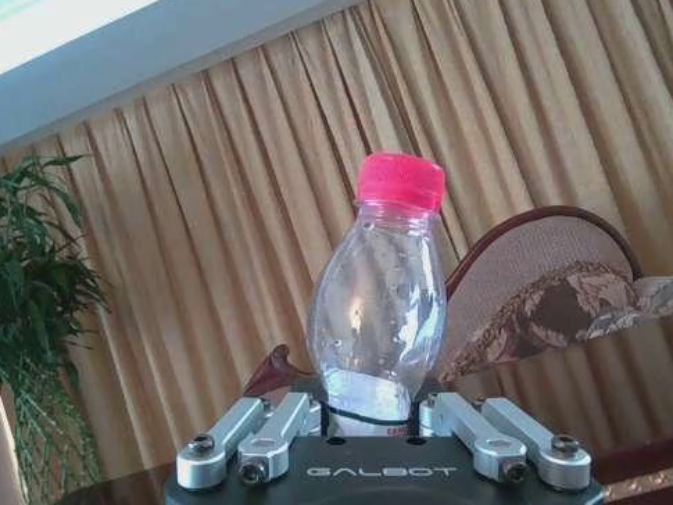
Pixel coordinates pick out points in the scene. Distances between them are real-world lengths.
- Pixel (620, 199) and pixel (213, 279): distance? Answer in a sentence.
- A string stretched from pixel (620, 199) to pixel (213, 279) would measure 200 cm.
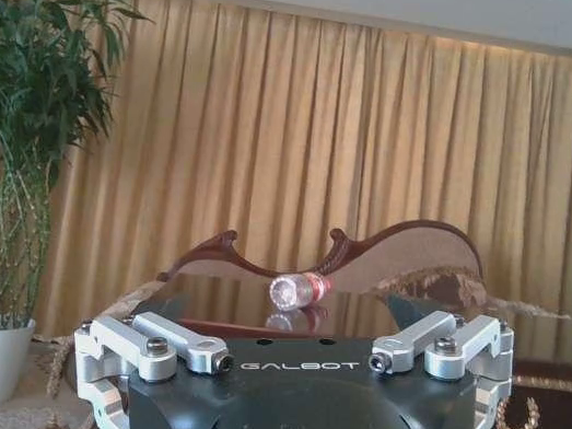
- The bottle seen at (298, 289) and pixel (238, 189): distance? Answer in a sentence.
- A string stretched from the bottle seen at (298, 289) to pixel (238, 189) would measure 205 cm.
